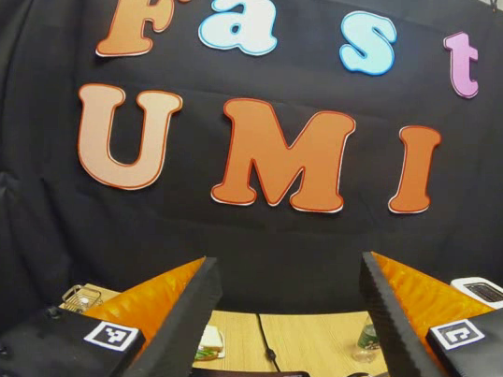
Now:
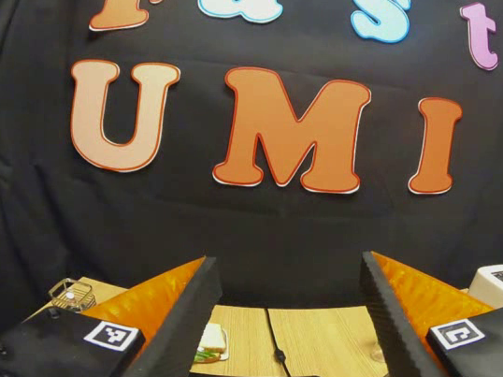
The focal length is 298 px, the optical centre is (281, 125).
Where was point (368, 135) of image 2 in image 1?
[352, 160]
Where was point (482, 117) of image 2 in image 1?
[461, 143]
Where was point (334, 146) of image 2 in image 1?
[320, 170]
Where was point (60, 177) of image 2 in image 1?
[66, 191]
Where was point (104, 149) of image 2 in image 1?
[110, 168]
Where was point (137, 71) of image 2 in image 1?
[142, 98]
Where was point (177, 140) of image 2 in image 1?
[178, 163]
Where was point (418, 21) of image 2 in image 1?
[403, 52]
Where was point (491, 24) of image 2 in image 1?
[473, 53]
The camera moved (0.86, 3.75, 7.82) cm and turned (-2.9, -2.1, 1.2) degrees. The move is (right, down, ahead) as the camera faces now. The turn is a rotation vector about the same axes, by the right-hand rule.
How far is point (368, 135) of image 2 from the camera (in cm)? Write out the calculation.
Match in image 1: (352, 160)
Lens distortion: too large to triangulate
Depth ~ 71.2 cm
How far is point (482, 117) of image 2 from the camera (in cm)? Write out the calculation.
Match in image 1: (461, 143)
Lens distortion: too large to triangulate
Depth ~ 76.4 cm
